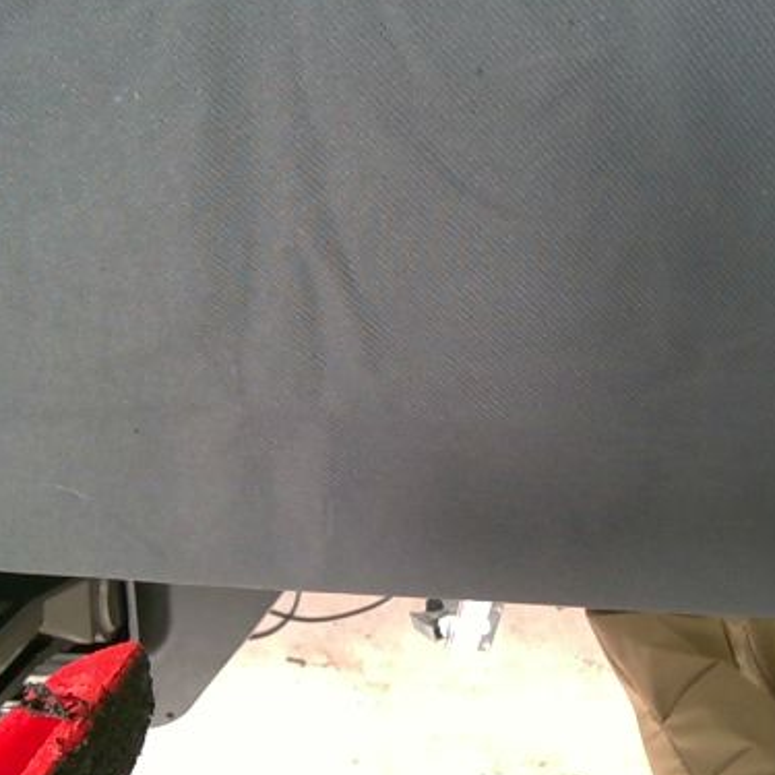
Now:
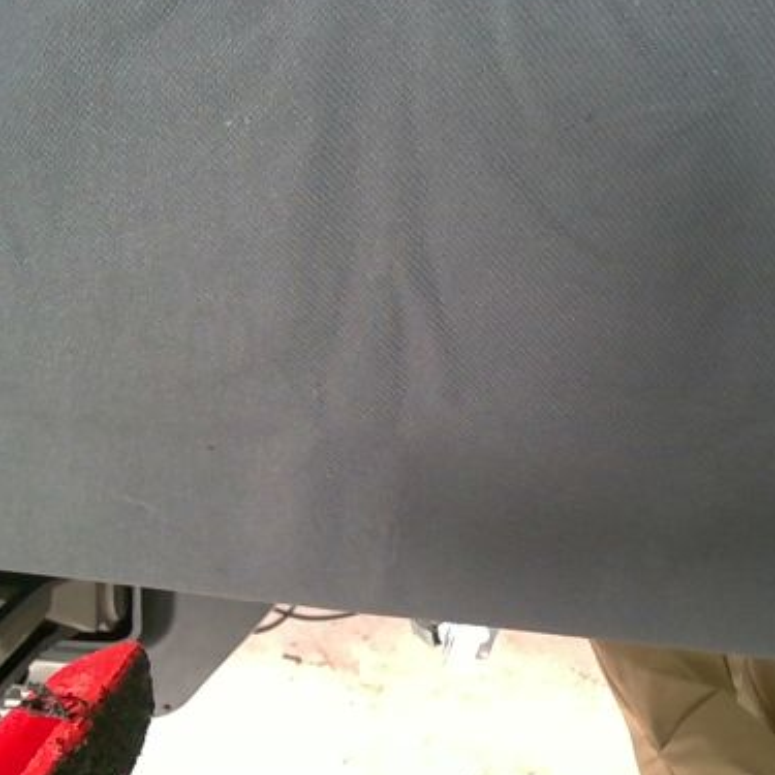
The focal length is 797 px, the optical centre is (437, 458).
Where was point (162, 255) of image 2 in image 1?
[66, 237]
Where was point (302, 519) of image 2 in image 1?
[235, 498]
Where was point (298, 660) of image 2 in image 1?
[302, 662]
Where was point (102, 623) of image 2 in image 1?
[98, 634]
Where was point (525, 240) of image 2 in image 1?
[428, 201]
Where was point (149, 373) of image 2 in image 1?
[67, 358]
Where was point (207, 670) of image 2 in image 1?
[208, 676]
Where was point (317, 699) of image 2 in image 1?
[324, 700]
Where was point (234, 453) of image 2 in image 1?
[160, 435]
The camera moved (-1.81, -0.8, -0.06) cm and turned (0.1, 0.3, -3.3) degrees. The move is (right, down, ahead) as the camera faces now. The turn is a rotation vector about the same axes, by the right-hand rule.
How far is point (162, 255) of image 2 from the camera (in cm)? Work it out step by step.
In image 1: (66, 237)
Lens distortion: small
Without the rotation = (66, 237) rotated by (-0.1, -0.3, 3.3) degrees = (74, 217)
Parallax in x = 74 − 162 = -88 px
Pixels from centre = 74 − 437 = -363 px
Depth = (focal length × move right − pixels from centre × move ahead) / parallax = (797 × (-1.81) − (-363) × (-0.06)) / (-88) = (-1442.57 − 21.78) / (-88) = -1464.35 / (-88) = 16.6 cm
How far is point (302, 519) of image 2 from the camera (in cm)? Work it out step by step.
In image 1: (235, 498)
Lens distortion: small
Without the rotation = (235, 498) rotated by (-0.1, -0.3, 3.3) degrees = (229, 488)
Parallax in x = 229 − 302 = -73 px
Pixels from centre = 229 − 437 = -208 px
Depth = (focal length × move right − pixels from centre × move ahead) / parallax = (797 × (-1.81) − (-208) × (-0.06)) / (-73) = (-1442.57 − 12.48) / (-73) = -1455.05 / (-73) = 19.9 cm
